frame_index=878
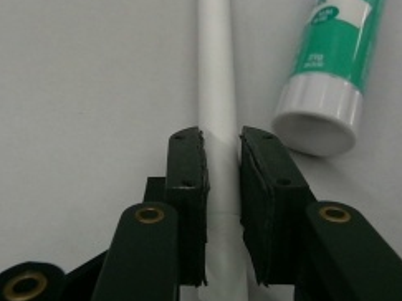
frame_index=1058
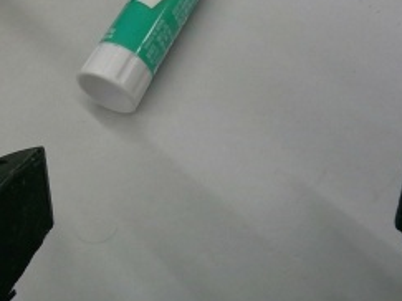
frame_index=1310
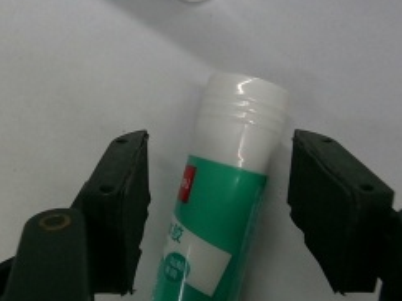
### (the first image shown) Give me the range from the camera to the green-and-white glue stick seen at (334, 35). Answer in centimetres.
11.3 centimeters

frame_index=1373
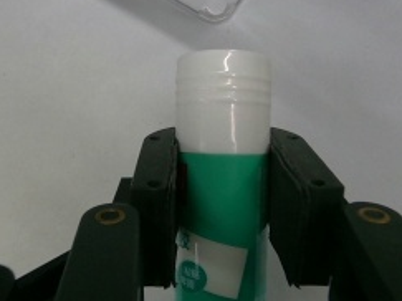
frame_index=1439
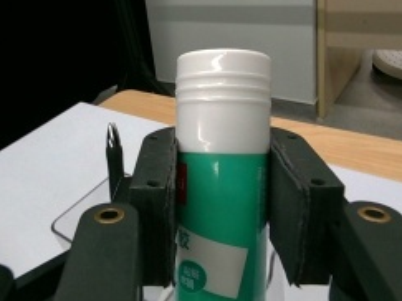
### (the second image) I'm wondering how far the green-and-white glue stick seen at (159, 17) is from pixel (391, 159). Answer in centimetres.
10.2 centimeters

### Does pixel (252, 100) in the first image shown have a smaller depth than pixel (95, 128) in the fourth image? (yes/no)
yes

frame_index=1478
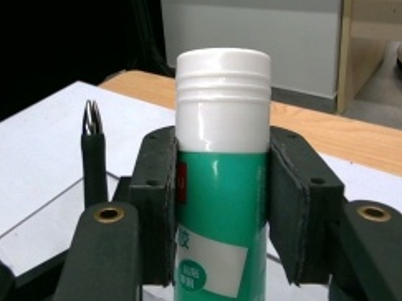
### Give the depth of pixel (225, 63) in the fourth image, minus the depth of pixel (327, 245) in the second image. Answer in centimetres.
-4.3 centimeters

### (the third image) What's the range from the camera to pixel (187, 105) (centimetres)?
12.6 centimeters

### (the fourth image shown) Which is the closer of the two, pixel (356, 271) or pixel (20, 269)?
pixel (356, 271)

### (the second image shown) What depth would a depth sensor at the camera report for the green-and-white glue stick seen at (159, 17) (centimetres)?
13.8 centimeters

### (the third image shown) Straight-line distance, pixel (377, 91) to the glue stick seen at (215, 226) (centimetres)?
7.3 centimeters

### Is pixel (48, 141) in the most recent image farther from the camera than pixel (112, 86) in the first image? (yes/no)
yes

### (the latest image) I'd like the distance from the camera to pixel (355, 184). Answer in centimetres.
29.1 centimeters

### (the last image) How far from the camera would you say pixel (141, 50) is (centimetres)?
144.6 centimeters

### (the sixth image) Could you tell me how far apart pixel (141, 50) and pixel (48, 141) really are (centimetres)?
111.3 centimeters

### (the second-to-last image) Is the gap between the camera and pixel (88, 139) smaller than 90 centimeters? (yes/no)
yes

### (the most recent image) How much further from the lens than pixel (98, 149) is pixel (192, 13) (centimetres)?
143.0 centimeters

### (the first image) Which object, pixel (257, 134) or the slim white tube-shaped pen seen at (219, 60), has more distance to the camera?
the slim white tube-shaped pen seen at (219, 60)

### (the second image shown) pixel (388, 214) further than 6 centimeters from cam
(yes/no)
yes

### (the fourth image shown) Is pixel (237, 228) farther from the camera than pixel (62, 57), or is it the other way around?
pixel (62, 57)

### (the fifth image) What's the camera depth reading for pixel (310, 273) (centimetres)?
7.4 centimeters

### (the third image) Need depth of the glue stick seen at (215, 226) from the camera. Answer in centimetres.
9.9 centimeters

